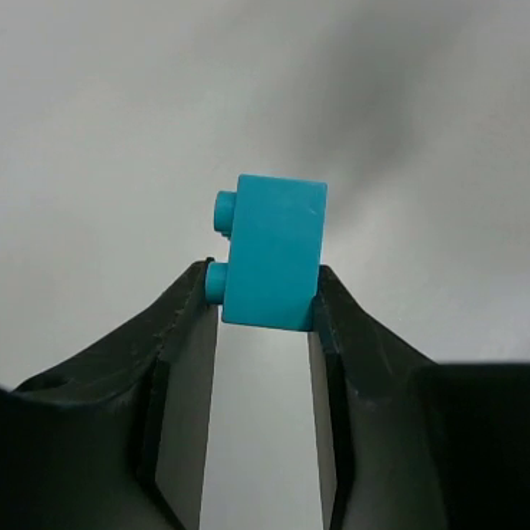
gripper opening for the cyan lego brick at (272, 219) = 18 millimeters.
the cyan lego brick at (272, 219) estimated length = 30 millimeters.
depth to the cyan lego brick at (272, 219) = 116 millimeters.
